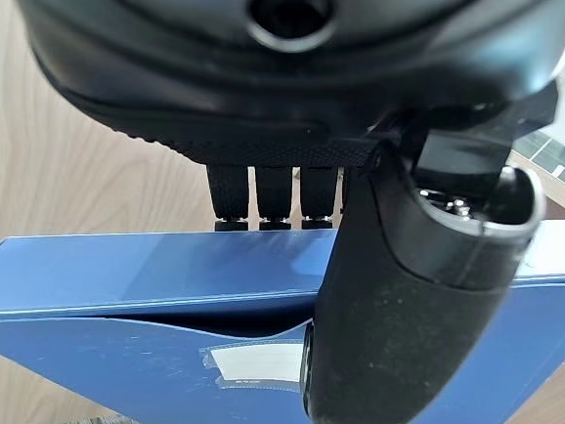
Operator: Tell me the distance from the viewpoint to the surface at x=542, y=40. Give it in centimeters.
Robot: around 4.6 cm
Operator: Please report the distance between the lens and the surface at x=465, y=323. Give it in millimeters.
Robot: around 66 mm
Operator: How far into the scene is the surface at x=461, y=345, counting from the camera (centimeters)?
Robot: around 7.0 cm
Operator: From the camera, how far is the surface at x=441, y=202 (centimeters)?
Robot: around 6.1 cm
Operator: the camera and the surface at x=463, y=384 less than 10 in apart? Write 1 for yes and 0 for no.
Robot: 1
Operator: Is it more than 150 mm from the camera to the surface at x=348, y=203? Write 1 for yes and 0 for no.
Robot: 0
